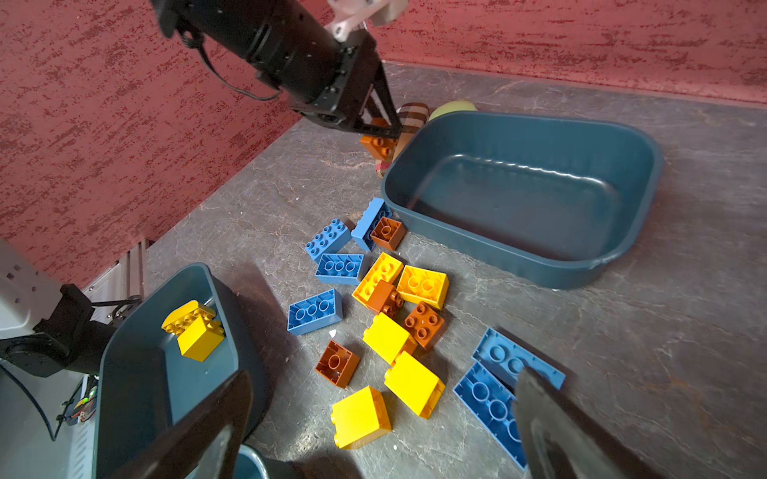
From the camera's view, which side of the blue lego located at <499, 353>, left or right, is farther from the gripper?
Right.
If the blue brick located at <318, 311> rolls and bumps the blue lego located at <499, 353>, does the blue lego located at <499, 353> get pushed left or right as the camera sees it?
Right.
